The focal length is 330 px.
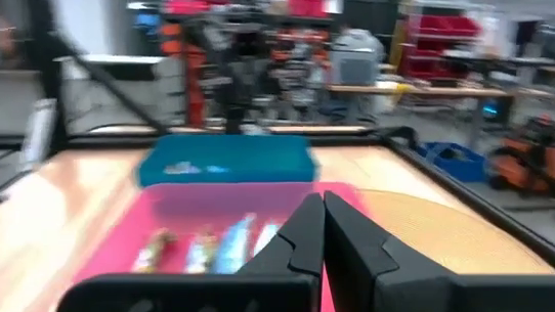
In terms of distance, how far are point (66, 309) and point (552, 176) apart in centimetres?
304.5

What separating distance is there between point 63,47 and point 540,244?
0.831 metres

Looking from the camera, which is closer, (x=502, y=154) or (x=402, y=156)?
(x=402, y=156)

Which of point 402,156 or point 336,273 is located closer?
point 336,273

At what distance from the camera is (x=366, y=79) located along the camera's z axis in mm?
2284

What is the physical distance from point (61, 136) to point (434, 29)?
3.508 meters

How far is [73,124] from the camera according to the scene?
2.302ft

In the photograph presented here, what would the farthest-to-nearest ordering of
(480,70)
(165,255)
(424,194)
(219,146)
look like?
(480,70)
(219,146)
(424,194)
(165,255)

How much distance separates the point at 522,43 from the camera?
3.337 metres

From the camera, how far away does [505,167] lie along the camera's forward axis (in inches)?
97.59

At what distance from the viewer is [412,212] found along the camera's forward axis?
475mm

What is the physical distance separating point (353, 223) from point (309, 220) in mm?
11

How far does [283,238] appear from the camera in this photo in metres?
0.072

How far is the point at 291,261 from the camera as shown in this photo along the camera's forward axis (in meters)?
0.062

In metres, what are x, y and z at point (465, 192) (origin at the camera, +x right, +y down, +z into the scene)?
(0.304, 0.059, 0.524)

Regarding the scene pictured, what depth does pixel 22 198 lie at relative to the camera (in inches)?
17.72

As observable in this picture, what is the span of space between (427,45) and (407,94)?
126.8 centimetres

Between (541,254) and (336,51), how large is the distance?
79.63 inches

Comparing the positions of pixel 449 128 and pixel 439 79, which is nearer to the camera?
pixel 439 79

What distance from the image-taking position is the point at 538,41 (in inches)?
130.48

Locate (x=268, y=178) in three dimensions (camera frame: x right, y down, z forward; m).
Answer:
(-0.011, 0.030, 0.439)

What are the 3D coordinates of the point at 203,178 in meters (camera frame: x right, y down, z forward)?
(-0.095, 0.029, 0.432)

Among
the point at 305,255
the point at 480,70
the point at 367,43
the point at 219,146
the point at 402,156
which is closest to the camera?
the point at 305,255
